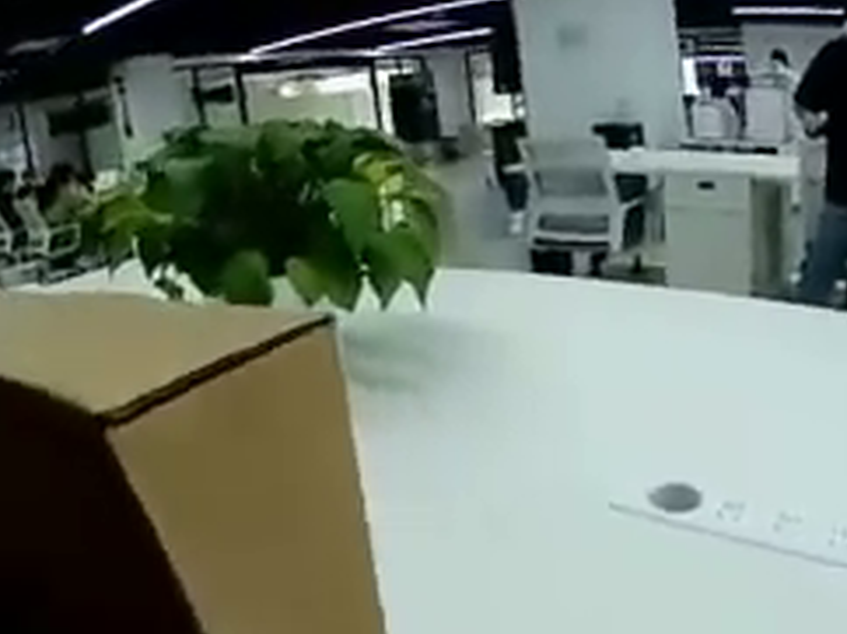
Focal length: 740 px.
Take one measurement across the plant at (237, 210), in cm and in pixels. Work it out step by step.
True span ~ 36.7 cm
Endpoints: (93, 201), (439, 223)
Apparent span = sqrt((439 - 93)**2 + (223 - 201)**2) = 347 px
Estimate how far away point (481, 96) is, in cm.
567.0
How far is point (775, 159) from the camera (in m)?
2.793
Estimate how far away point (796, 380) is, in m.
0.646
